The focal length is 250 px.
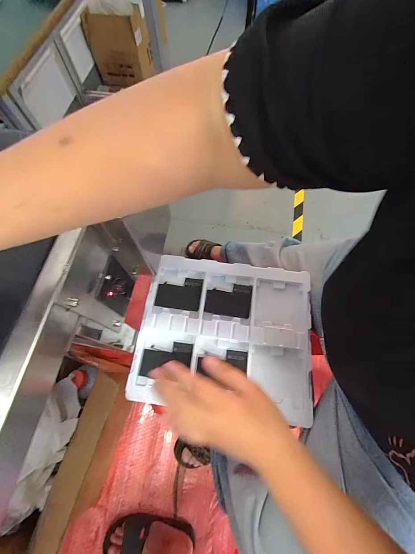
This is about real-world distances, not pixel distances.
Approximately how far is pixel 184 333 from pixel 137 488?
0.648 m

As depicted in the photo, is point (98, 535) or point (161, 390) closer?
point (161, 390)

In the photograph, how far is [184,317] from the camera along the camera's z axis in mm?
476

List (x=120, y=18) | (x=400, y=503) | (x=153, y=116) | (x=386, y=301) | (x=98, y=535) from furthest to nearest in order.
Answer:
1. (x=120, y=18)
2. (x=98, y=535)
3. (x=386, y=301)
4. (x=400, y=503)
5. (x=153, y=116)

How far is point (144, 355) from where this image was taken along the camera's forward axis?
18.17 inches

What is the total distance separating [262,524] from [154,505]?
0.590 m

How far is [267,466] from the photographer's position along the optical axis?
0.238 meters

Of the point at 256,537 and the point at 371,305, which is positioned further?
the point at 371,305

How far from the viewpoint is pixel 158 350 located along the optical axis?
1.527 feet

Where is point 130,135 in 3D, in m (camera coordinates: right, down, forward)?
(-0.050, -0.092, 0.162)

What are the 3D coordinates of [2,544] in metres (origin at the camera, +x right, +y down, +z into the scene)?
(-0.410, 0.533, 0.495)

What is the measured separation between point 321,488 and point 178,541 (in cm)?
74.9

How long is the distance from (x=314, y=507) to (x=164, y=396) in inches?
6.28

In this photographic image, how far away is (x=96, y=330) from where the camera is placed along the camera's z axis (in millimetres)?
578

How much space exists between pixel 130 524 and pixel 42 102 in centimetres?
176.0

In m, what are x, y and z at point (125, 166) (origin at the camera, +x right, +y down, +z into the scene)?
(-0.055, -0.074, 0.167)

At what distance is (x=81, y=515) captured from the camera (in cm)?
68.9

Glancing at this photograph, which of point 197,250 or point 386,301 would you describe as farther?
point 197,250

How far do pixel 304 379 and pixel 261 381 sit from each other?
0.076 meters

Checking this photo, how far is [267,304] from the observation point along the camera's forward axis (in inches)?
19.53

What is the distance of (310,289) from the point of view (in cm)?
49.8

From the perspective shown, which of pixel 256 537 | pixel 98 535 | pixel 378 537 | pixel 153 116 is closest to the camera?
pixel 153 116

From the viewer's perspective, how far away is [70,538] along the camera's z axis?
0.663 meters
